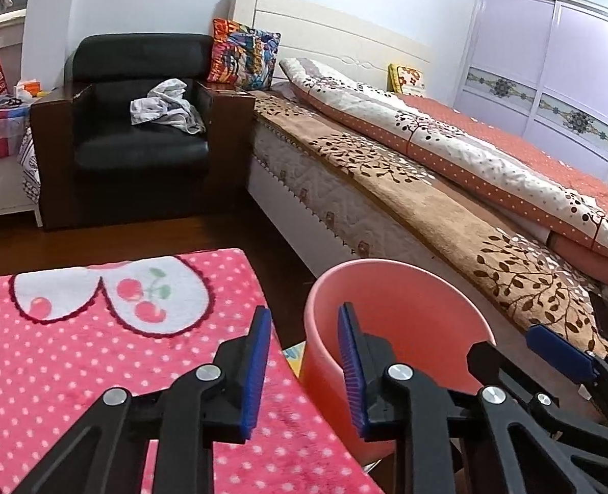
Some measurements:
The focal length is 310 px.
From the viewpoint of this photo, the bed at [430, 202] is 66.9cm away.
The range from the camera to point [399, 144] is 92.0cm.
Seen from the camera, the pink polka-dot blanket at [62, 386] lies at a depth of 19.3cm.
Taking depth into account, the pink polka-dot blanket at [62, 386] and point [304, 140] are 89.3cm apart.
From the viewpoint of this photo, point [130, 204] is 111.9cm away.
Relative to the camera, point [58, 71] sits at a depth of 105.5cm.
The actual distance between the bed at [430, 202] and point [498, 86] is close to 257.8cm.
